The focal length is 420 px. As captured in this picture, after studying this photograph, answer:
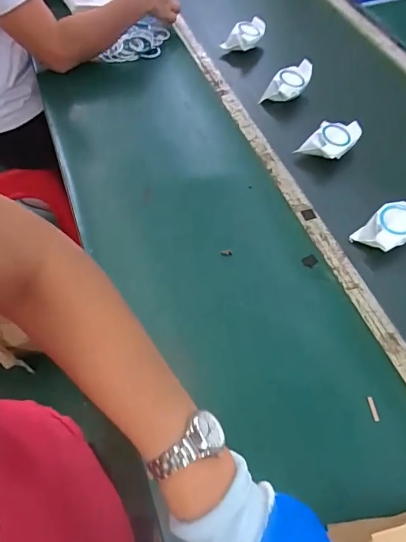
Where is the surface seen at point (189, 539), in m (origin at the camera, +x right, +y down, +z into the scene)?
(-0.008, 0.166, 0.257)

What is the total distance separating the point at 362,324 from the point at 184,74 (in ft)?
2.19

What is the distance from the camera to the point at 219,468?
280mm

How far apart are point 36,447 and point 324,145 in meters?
0.66

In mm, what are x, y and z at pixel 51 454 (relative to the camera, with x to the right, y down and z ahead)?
(-128, 154, 351)

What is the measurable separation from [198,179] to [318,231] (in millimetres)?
265

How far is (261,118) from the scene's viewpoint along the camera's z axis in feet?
3.30

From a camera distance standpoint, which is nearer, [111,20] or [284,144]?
[111,20]

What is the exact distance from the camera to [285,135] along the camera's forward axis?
1057 mm

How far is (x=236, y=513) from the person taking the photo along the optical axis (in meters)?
0.26

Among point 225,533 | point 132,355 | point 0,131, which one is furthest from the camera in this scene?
point 0,131

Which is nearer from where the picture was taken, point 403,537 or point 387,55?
point 403,537

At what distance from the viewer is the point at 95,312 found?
0.977 ft

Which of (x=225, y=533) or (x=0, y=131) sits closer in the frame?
(x=225, y=533)

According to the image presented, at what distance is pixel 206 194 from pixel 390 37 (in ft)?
2.18

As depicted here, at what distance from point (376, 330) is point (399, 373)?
65mm

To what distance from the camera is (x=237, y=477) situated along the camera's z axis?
0.910 ft

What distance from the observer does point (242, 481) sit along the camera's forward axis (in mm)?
277

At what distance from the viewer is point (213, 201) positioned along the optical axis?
81.6 cm

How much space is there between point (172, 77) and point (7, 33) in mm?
355

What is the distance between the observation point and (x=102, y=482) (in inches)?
15.91

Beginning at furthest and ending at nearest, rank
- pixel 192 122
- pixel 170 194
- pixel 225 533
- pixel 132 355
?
pixel 192 122 → pixel 170 194 → pixel 132 355 → pixel 225 533

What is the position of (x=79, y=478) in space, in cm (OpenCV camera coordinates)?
(-10.9, 18.3, 36.7)
